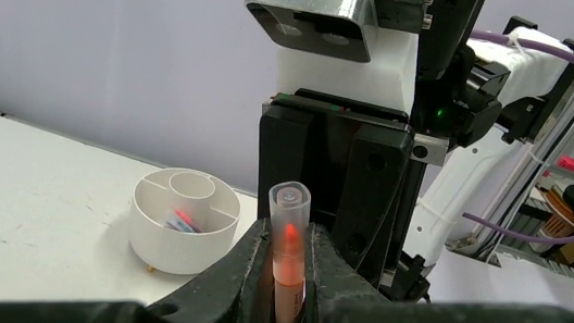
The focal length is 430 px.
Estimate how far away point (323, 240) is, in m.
0.12
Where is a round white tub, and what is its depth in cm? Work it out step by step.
Pixel: (185, 237)
Opposite edges: (131, 213), (235, 230)
Apparent span = √((235 - 131)² + (230 - 213)²) = 105 px
Actual span ≈ 13.6 cm
Depth = focal length × actual span / apparent span = 430 × 13.6 / 105 = 55.7 cm
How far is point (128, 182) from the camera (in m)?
0.73
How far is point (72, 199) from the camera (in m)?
0.66
